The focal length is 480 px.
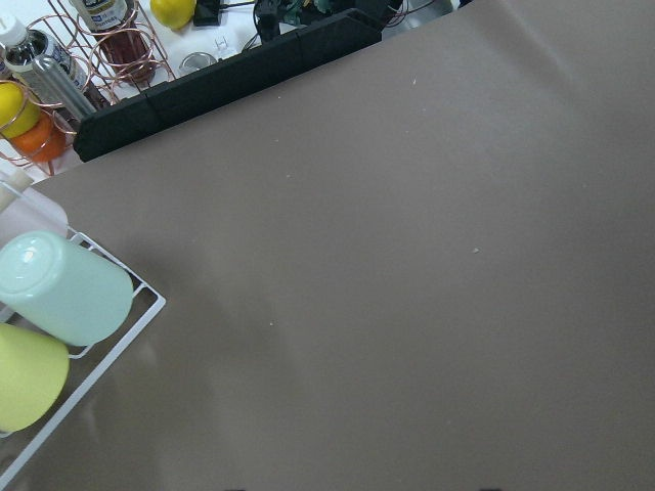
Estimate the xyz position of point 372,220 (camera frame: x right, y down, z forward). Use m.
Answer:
(0.045, -0.029, 0.492)

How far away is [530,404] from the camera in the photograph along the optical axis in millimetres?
411

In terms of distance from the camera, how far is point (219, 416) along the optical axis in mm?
421

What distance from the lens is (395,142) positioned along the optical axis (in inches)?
20.87

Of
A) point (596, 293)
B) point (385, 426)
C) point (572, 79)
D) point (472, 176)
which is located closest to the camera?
point (385, 426)

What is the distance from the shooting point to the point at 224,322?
0.456 meters

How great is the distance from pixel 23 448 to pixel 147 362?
127 mm

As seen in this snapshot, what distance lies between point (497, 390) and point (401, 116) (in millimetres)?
310

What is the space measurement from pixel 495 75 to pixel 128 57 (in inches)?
17.72

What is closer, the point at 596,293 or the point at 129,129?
the point at 596,293

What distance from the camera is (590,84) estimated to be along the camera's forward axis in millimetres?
549

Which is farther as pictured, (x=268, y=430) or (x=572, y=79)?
(x=572, y=79)

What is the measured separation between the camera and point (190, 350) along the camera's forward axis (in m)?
0.447

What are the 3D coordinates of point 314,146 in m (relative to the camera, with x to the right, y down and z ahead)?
(-0.015, -0.114, 0.534)

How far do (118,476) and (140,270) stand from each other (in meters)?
0.189

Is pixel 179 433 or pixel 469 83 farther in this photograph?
pixel 469 83

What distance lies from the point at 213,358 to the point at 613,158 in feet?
1.514

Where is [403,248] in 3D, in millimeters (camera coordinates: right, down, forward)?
(76, 0, 477)

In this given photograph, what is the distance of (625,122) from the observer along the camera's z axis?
0.524 metres

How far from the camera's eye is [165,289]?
47.3 centimetres

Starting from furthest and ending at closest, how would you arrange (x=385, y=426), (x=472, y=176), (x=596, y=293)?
1. (x=472, y=176)
2. (x=596, y=293)
3. (x=385, y=426)

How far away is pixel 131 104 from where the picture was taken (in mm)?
514

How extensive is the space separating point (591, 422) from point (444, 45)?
1.458ft
